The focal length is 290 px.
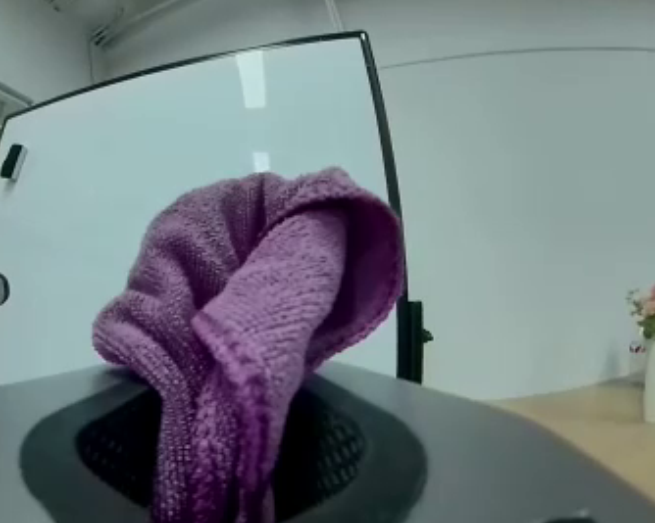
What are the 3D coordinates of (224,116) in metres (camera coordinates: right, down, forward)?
(-0.207, -0.308, 0.553)

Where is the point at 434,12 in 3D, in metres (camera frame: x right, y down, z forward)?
(0.628, -1.189, 1.218)

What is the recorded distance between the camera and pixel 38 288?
0.509m

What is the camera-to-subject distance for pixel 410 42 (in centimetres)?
122.7

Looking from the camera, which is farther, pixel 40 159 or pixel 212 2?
pixel 212 2

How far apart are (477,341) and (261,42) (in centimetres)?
175.4

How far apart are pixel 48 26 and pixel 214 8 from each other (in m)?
1.205

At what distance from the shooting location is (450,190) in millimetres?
1188

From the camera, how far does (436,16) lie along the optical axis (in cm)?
121.6

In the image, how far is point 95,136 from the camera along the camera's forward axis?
54.8cm

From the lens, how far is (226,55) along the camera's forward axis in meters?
0.564

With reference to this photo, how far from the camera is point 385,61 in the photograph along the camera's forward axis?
1240 millimetres

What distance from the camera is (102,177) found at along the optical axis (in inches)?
21.19

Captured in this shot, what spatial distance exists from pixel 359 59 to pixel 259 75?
222mm

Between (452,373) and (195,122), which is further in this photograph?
(452,373)

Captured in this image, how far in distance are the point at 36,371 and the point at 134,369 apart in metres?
0.796

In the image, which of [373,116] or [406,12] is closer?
[373,116]
